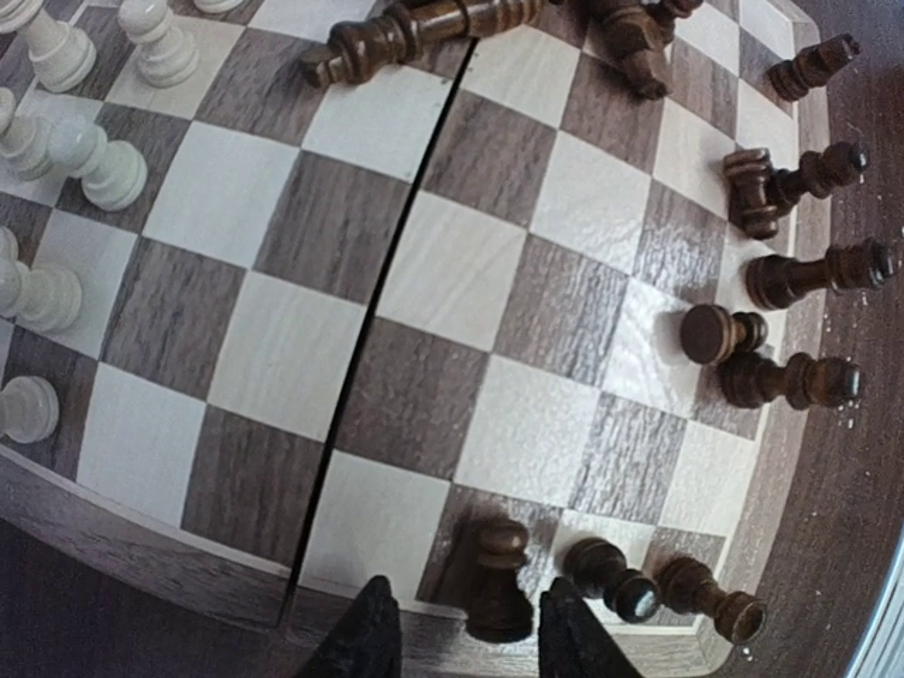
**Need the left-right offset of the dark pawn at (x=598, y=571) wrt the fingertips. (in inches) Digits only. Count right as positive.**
1.2

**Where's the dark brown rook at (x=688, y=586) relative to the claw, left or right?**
right

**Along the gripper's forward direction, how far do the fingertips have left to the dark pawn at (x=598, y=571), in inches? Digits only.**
0.3

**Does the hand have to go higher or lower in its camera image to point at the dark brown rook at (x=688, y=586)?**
down

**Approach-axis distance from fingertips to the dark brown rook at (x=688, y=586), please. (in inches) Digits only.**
0.4

